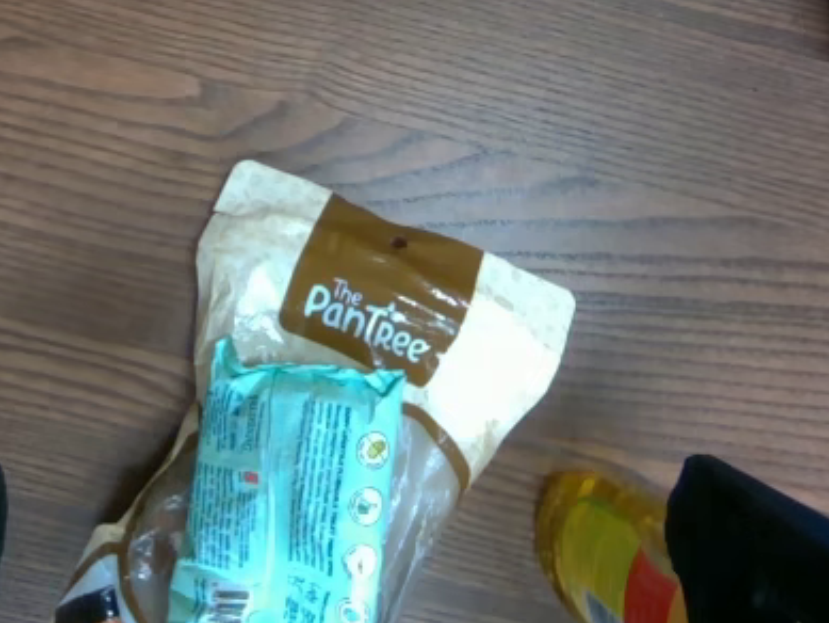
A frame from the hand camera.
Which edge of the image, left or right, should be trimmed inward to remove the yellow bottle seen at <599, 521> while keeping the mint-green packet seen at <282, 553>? Right.
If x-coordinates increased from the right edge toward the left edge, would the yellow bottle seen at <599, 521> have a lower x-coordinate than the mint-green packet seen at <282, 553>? Yes.
